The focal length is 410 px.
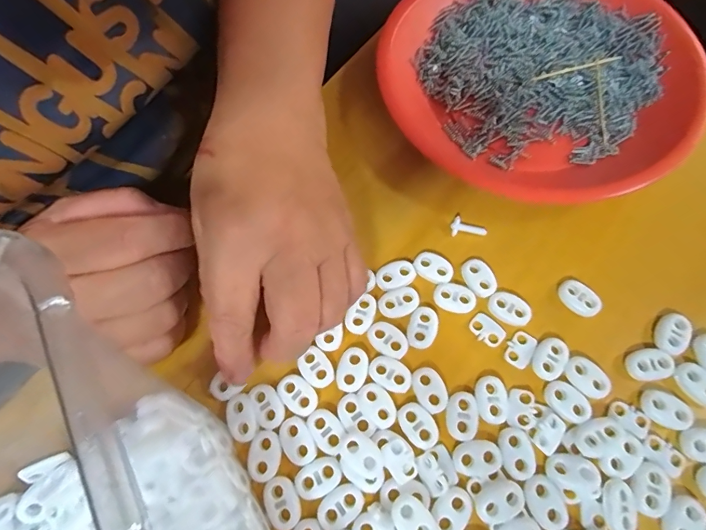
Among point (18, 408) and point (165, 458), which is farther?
point (18, 408)

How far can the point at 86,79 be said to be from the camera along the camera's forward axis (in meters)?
0.198

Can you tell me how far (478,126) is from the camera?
26.4cm

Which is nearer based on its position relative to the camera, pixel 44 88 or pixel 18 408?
pixel 44 88

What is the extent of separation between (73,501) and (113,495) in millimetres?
17

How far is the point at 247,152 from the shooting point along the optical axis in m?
0.181

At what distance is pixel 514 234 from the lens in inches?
9.31

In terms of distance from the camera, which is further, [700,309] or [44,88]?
[700,309]

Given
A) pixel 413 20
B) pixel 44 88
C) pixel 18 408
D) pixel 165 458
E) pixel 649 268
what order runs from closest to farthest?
pixel 165 458 < pixel 44 88 < pixel 18 408 < pixel 649 268 < pixel 413 20

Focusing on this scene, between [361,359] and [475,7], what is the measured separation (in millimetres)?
257

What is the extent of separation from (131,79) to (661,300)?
30.0cm

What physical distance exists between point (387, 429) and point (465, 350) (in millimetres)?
58

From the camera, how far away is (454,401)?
0.668ft

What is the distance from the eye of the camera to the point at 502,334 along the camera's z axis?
0.708 feet

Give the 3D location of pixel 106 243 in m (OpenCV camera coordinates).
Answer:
(-0.106, -0.009, 0.177)

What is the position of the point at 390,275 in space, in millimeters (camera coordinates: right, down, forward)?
(20, 6, 228)

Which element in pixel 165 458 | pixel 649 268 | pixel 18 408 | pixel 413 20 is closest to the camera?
pixel 165 458

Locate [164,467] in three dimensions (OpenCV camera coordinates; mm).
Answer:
(-75, 81, 165)

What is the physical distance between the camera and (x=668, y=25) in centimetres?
26.4

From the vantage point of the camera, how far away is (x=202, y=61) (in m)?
0.269

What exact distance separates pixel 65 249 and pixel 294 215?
96 millimetres

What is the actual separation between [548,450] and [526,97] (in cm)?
20.8

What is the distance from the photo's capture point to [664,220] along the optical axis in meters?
0.244
